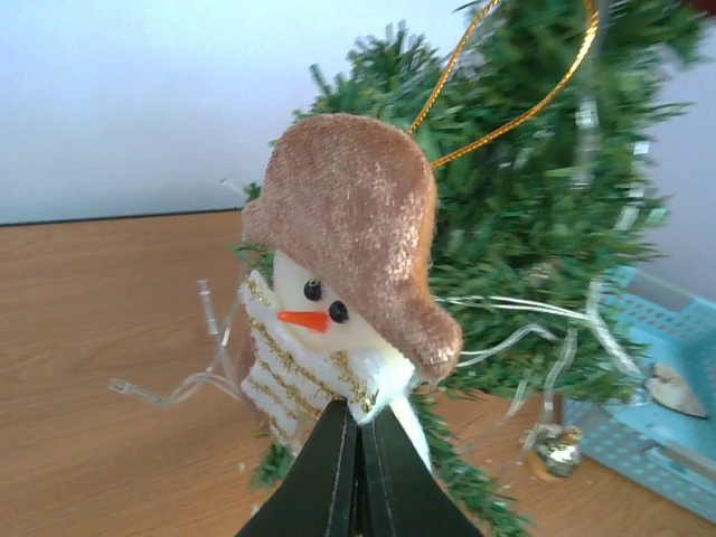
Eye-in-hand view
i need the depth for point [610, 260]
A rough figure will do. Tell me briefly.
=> Maybe 16 centimetres.
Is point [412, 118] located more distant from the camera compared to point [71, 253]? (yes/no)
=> no
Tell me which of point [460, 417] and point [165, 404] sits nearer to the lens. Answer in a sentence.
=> The nearer one is point [165, 404].
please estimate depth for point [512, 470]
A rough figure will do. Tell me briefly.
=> Maybe 43 centimetres.
